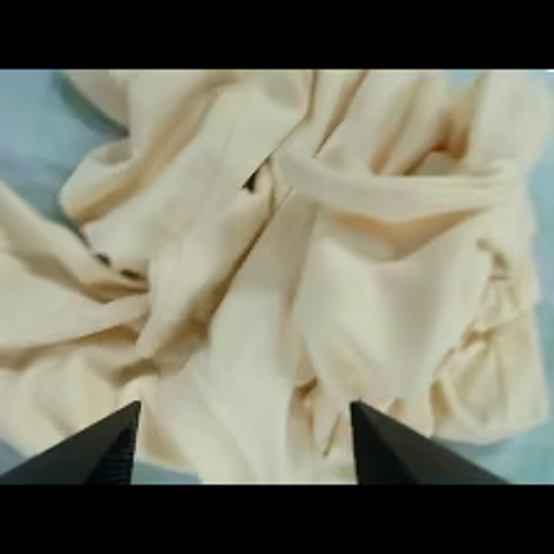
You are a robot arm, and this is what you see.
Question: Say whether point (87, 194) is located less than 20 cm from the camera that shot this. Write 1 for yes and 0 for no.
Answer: 0

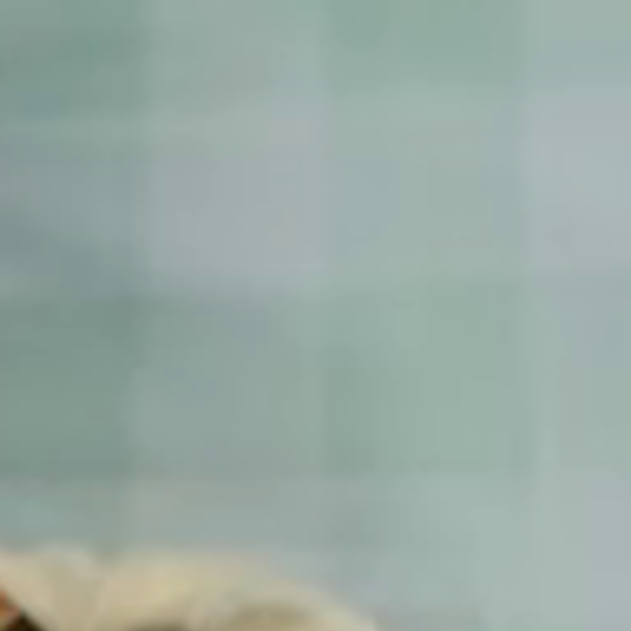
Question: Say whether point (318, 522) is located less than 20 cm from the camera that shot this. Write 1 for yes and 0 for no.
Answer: 0

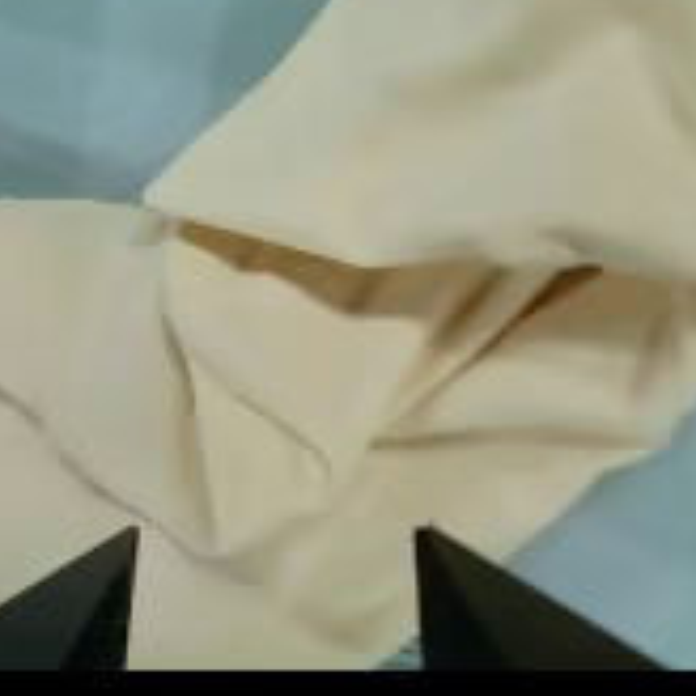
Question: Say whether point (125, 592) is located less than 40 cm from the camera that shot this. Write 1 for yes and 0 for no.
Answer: 1

